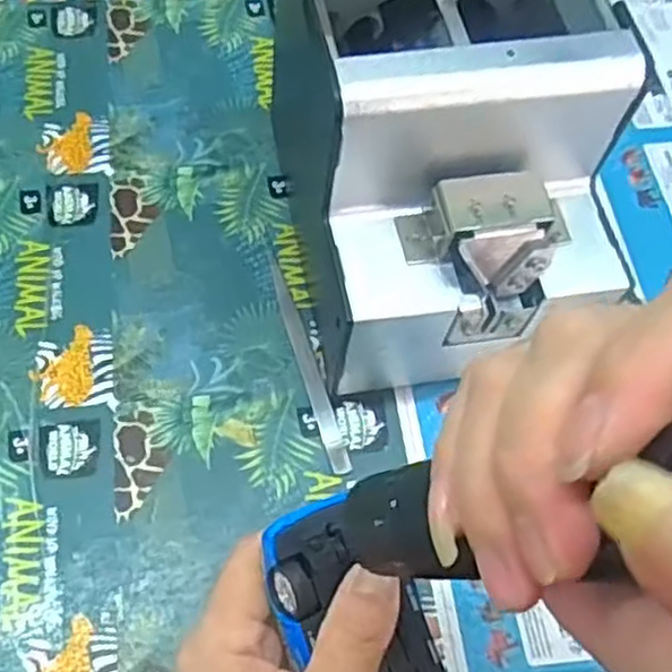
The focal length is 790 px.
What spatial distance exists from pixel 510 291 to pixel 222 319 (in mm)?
149

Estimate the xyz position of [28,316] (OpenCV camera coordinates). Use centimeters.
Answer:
(-16.1, -1.0, 40.0)

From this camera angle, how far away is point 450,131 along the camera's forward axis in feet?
1.116

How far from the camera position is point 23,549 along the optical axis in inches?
13.63

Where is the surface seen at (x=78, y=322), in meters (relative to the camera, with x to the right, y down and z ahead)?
(-0.134, -0.007, 0.402)

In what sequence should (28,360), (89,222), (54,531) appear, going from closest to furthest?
(54,531) < (28,360) < (89,222)

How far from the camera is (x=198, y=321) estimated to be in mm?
410

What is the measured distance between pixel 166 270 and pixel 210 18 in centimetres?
19.3

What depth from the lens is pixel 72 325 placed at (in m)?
0.401

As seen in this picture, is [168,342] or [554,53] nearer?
[554,53]

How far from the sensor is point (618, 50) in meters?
0.323

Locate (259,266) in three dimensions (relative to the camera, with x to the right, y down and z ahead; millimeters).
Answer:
(-42, -38, 429)

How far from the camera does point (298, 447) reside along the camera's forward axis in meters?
0.383

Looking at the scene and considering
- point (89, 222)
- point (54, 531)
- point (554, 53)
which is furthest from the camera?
point (89, 222)

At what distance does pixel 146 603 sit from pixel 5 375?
135mm

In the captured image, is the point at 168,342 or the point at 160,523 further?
the point at 168,342

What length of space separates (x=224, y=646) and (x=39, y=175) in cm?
29.3

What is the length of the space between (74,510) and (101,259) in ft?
0.455

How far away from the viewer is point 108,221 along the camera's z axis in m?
0.432

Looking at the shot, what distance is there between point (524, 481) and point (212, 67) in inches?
15.91

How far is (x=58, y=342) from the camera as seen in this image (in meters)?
0.395

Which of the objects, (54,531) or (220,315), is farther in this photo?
(220,315)

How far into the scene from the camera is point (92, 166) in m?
0.448
